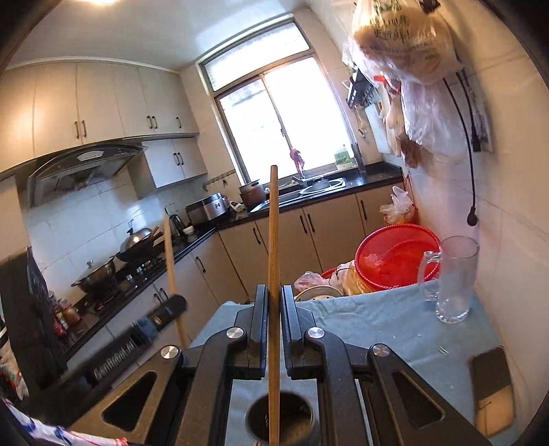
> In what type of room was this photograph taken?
The photograph was taken in a domestic kitchen.
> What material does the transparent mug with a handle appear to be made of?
Clear glass or plastic
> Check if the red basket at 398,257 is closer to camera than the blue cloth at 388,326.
no
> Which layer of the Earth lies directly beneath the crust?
The mantle
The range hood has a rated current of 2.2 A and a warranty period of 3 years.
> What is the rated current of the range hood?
The rated current of the range hood is 2.2 A.
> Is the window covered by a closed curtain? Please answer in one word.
No
